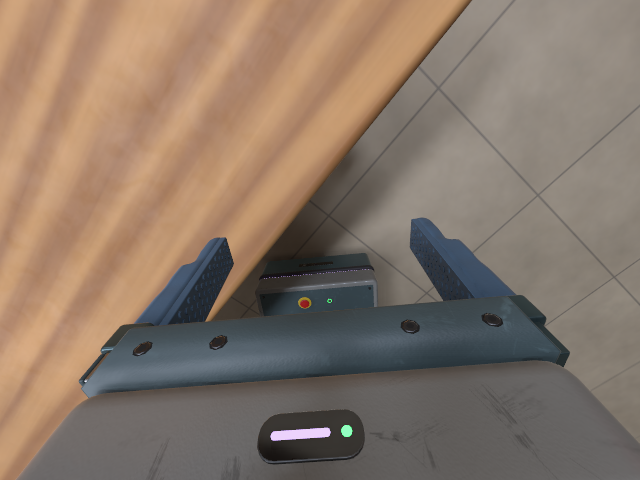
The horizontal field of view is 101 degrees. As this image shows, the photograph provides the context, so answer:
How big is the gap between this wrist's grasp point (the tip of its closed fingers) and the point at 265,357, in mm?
104

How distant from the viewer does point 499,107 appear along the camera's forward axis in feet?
3.123

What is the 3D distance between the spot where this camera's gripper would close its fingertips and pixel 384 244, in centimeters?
103.0

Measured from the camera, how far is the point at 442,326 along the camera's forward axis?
0.221ft

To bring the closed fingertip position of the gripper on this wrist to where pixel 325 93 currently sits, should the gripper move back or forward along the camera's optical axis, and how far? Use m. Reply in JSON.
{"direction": "forward", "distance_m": 0.067}

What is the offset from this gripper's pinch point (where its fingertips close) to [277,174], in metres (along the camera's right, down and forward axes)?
(-0.041, -0.065, 0.093)

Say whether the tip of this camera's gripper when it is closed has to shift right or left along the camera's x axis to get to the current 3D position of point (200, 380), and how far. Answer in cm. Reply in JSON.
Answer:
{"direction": "left", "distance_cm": 2.7}

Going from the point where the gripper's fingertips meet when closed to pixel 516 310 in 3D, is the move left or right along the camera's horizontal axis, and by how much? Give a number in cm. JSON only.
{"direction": "right", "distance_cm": 5.2}

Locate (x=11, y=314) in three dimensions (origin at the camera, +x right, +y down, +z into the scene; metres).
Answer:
(-0.372, 0.090, 0.320)

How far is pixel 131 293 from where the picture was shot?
0.309 m

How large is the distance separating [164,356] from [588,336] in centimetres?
194.9

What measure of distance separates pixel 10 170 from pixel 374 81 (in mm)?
353

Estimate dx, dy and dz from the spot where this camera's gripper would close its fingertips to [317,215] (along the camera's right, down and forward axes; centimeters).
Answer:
(-1.0, -10.3, 94.2)

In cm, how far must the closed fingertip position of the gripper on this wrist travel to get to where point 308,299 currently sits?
81.7

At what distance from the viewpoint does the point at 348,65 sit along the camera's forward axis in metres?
0.223

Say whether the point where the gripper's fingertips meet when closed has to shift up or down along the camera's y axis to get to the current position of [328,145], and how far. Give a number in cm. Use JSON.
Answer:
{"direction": "up", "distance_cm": 8.9}

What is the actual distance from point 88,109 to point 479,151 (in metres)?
1.142

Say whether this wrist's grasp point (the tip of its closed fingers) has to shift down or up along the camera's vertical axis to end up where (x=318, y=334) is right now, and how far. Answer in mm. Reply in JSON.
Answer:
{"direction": "down", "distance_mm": 23}

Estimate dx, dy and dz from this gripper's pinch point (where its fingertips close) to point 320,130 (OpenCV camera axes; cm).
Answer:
(0.1, -10.1, 7.8)

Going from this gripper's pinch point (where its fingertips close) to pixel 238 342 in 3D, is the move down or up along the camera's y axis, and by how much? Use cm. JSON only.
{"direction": "down", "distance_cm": 2.6}
